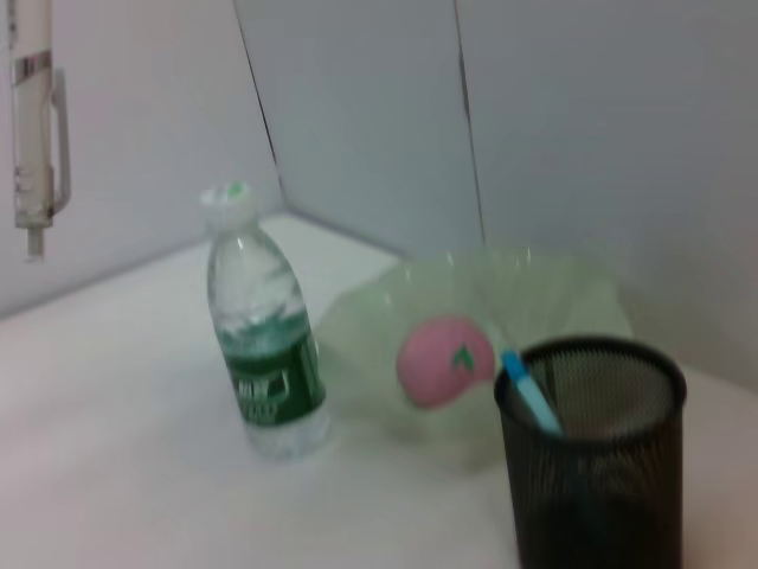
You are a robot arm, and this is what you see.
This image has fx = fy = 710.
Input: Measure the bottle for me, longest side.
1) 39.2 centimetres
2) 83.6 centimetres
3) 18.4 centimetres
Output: 3)
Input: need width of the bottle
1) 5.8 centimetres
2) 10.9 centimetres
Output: 1)
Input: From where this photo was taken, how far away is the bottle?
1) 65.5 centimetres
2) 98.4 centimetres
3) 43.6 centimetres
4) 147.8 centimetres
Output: 3)
